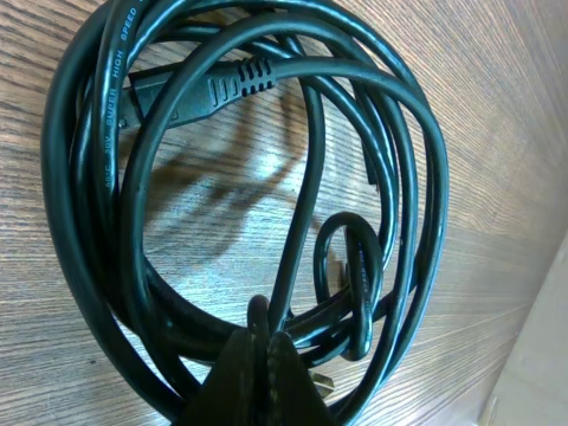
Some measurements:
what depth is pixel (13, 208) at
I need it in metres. 0.100 metres
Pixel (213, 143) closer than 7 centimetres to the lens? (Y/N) N
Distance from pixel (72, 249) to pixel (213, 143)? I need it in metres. 0.066 metres
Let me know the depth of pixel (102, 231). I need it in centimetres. 9.2 centimetres
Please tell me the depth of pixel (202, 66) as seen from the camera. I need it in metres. 0.098 metres
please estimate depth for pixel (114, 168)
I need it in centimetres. 9.0 centimetres
